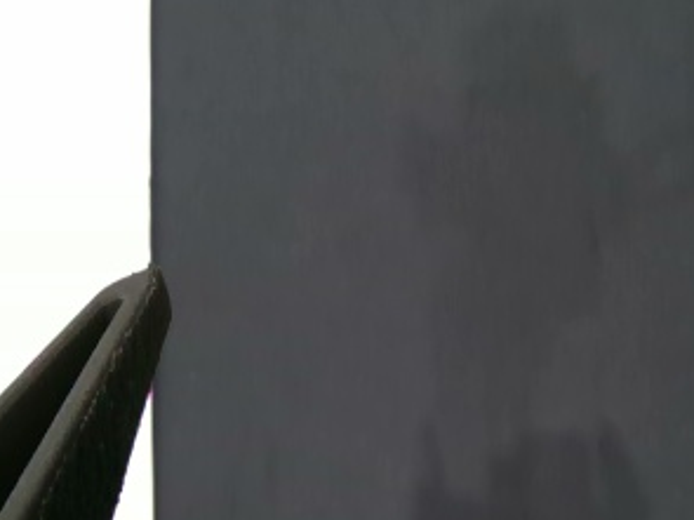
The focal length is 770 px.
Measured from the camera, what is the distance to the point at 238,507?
1.533 ft

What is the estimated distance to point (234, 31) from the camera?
1.722 feet

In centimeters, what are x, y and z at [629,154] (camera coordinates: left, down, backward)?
(-16.5, -6.2, -44.5)

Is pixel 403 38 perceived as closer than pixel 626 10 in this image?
No

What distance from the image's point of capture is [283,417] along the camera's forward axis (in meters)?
0.47

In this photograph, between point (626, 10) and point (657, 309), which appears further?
point (626, 10)

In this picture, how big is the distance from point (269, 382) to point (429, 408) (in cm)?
10.2

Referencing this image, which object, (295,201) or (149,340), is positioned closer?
(149,340)

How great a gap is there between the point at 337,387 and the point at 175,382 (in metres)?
0.11

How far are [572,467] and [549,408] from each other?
3.6 cm

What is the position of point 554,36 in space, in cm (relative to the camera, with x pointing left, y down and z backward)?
(-12.6, -13.5, -46.8)

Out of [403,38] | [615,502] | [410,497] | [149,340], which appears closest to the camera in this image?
[149,340]

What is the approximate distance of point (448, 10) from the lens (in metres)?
0.49

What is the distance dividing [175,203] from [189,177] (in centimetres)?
1.9

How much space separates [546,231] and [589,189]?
35 mm

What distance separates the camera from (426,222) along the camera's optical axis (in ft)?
1.54

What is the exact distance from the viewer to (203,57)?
0.53 metres

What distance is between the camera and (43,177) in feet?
4.77

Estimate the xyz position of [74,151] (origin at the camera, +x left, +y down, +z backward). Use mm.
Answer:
(497, -195, -1445)

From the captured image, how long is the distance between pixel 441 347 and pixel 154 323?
0.35 metres

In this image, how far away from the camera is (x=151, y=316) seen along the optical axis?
0.385ft

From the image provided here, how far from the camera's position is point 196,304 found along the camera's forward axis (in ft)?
1.63

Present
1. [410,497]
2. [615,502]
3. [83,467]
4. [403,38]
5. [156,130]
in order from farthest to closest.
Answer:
[156,130], [403,38], [410,497], [615,502], [83,467]
